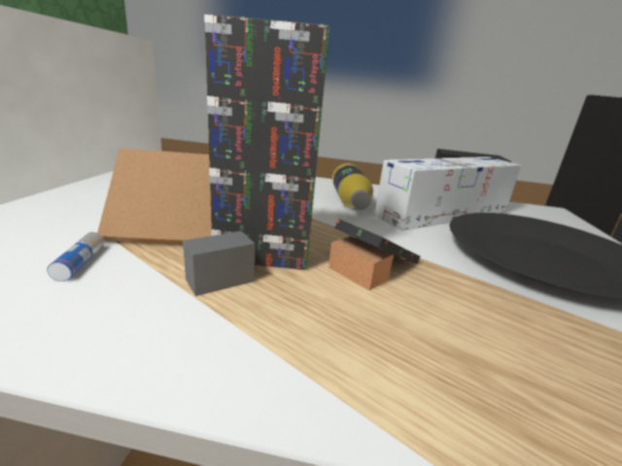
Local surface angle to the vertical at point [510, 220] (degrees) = 70
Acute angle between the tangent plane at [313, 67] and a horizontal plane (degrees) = 90
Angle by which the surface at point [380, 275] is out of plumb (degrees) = 0
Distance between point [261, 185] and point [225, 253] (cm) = 8
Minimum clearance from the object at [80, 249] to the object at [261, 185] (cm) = 12
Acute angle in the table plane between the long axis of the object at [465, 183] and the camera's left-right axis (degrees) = 29
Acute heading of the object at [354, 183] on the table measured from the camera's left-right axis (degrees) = 86
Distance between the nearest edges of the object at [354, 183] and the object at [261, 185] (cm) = 15
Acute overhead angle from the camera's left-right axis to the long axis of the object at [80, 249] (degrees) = 84
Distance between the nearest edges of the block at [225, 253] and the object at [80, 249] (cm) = 10
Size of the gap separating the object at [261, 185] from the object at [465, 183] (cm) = 17
